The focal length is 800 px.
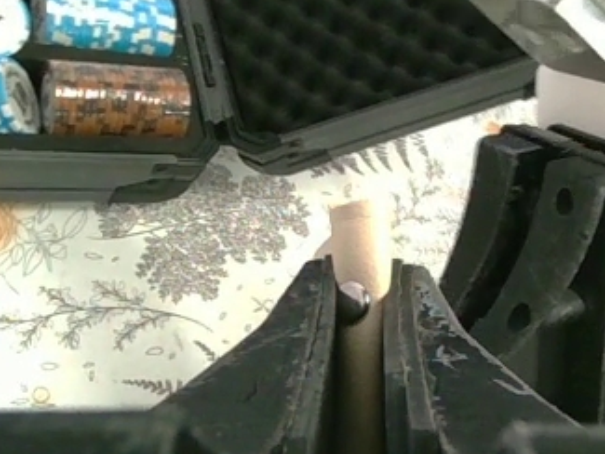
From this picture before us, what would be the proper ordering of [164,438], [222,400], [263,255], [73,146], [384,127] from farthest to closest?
1. [263,255]
2. [384,127]
3. [73,146]
4. [222,400]
5. [164,438]

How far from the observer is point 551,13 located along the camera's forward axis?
0.194 meters

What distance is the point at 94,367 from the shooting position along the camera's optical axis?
0.404 metres

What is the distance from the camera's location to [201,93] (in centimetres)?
44.1

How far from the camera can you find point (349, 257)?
12.7cm

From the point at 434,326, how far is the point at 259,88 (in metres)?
0.371

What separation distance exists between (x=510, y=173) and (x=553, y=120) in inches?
1.03

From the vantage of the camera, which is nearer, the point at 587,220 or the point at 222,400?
the point at 222,400

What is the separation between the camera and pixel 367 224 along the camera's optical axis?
0.126 meters

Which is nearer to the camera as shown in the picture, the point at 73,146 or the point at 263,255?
the point at 73,146

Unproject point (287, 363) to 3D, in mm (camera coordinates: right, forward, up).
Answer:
(-1, 95, -16)

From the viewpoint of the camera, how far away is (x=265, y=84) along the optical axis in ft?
1.522

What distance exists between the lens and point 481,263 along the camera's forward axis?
0.752ft

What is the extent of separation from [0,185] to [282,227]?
0.164 metres

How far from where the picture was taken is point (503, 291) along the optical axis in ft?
0.724

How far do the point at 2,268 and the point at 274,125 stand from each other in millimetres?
158

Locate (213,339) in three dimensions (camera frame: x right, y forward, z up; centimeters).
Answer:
(-4.6, 43.8, -6.0)

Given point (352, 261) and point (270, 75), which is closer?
point (352, 261)

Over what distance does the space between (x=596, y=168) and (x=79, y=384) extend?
0.281 metres

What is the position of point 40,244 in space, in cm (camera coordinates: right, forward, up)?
(-13.1, 41.9, -0.8)

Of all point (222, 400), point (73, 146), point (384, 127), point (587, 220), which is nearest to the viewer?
point (222, 400)

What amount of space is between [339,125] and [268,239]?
0.090 meters

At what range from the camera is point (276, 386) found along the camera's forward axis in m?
0.088
